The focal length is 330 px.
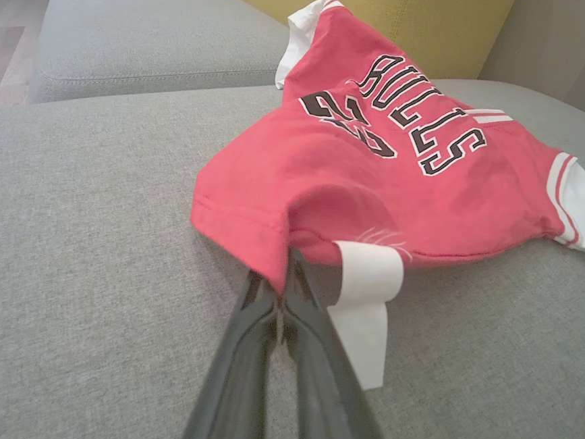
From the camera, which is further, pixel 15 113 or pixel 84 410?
pixel 15 113

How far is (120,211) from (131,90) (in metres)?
0.38

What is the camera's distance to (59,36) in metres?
0.55

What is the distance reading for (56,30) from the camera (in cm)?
58.0

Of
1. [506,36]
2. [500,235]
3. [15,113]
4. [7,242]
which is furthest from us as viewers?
[506,36]

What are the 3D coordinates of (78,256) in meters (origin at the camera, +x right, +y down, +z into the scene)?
(-0.119, 0.021, 0.177)

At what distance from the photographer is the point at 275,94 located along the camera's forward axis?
387 mm

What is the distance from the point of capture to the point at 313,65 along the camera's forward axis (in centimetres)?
32.9

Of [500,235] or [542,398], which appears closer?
[542,398]

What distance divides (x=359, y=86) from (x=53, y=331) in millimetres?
329

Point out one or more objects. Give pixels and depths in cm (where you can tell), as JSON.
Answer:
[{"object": "white care label", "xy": [362, 297], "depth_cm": 11.3}, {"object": "jersey", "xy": [386, 169]}]

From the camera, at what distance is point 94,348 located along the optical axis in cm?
14.4

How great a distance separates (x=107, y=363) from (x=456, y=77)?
0.81 metres

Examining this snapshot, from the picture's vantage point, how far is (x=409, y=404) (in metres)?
0.15

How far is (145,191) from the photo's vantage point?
22.2 cm

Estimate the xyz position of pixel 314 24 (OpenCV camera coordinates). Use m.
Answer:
(0.024, -0.209, 0.359)

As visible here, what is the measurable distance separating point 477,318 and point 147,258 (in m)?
0.19

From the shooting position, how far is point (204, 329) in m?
0.16
